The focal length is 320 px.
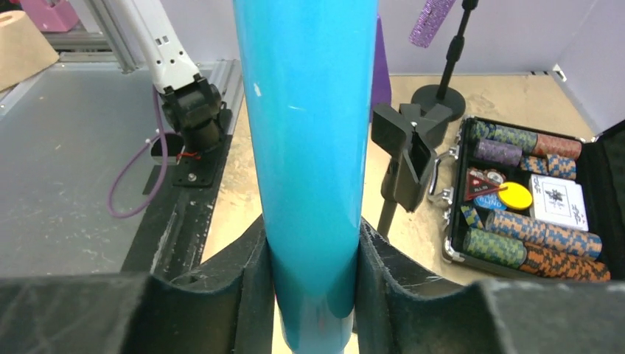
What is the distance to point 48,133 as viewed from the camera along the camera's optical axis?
64.1 centimetres

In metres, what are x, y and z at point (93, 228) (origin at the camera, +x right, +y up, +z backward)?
(-0.357, -0.075, -0.502)

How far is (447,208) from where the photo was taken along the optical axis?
0.51 m

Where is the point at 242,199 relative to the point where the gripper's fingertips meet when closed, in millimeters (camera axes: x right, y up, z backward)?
(-126, -4, -390)

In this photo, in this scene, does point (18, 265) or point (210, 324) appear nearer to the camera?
point (210, 324)

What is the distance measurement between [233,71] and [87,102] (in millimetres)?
327

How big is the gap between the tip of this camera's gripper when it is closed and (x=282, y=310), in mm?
37

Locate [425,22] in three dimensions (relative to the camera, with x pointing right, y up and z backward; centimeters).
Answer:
(17.1, 25.4, -50.9)

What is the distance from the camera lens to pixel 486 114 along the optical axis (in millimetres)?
651

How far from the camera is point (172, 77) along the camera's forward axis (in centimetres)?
46.8

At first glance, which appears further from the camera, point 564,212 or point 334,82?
point 564,212

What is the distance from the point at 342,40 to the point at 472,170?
21.18 inches

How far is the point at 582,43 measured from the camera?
69.3 centimetres

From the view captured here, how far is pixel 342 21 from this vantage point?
0.07 m

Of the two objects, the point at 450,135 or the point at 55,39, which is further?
the point at 55,39

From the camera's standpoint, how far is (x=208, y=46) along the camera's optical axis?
761 mm

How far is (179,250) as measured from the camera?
0.48 meters

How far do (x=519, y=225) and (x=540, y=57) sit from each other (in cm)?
54.3

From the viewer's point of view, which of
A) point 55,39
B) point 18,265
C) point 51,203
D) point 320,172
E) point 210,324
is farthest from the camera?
point 55,39

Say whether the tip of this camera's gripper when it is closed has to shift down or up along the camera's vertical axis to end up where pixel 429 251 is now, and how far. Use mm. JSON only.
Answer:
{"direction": "down", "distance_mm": 77}

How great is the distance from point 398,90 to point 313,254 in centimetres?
67.6

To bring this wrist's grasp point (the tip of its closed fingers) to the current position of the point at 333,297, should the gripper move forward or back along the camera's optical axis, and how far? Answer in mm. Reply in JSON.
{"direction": "back", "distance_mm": 37}

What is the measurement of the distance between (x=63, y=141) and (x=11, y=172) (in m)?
0.10

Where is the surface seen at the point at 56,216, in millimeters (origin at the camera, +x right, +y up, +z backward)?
(-430, -57, -518)

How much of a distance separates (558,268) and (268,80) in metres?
0.48

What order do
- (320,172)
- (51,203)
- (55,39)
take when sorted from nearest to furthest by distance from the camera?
1. (320,172)
2. (51,203)
3. (55,39)

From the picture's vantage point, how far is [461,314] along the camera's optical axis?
0.132ft
